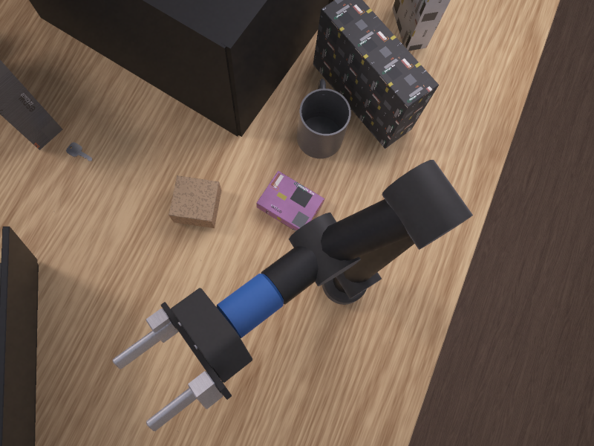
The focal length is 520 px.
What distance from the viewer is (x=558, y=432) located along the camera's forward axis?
1444 mm

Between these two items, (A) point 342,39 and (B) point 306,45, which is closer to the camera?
(A) point 342,39

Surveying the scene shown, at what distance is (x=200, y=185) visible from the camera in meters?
0.845

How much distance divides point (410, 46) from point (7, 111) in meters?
0.687

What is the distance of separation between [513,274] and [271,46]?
43.38 inches

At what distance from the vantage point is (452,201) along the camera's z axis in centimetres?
43.9

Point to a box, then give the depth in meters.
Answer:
[289, 201], 0.866 meters

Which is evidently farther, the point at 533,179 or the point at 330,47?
the point at 533,179

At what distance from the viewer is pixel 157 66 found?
84.2cm

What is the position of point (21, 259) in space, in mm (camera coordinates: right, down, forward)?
(-379, 51, 719)

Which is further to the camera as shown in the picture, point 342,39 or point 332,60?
point 332,60

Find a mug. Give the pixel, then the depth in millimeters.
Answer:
(322, 119), 932 millimeters

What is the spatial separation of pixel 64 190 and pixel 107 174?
7.5cm

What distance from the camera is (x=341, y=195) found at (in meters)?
0.902

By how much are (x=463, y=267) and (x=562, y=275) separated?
33.53 inches

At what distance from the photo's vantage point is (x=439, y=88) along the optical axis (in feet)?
3.165

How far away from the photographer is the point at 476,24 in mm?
1003

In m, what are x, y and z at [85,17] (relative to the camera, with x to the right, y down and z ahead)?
(-0.337, -0.328, 0.833)

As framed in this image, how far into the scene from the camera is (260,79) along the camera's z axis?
2.745 ft
